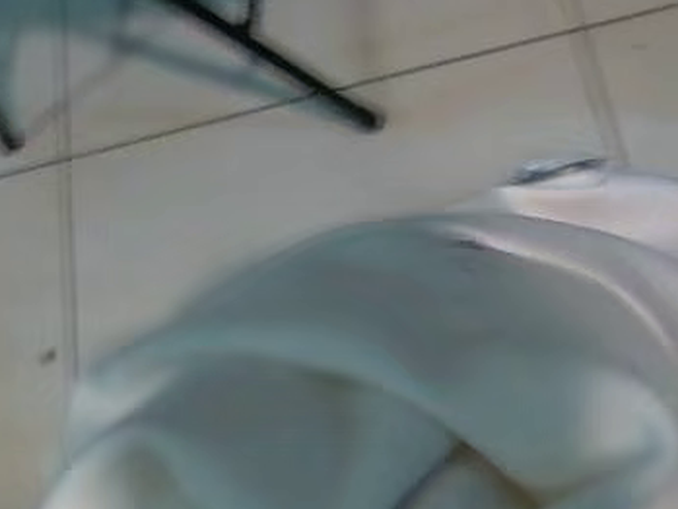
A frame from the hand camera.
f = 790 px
Estimate how far the spot at [59, 150] lies from the spot at [88, 239] in the physical scene. Reply in plain English. Straight line: 4.9 in.
checking depth order, the spot at [426, 377] or the spot at [88, 239] nearer the camera? Reply in plain English. The spot at [426, 377] is closer.
The spot at [370, 41] — depth? Reply in plain English. It's about 34.4 in away.
Is it the spot at [455, 135] or the spot at [381, 383] that's farther from the camera? Reply in plain English. The spot at [455, 135] is the farther one.
which is deeper the spot at [59, 150] or the spot at [342, 373]
Reply in plain English. The spot at [59, 150] is further away.
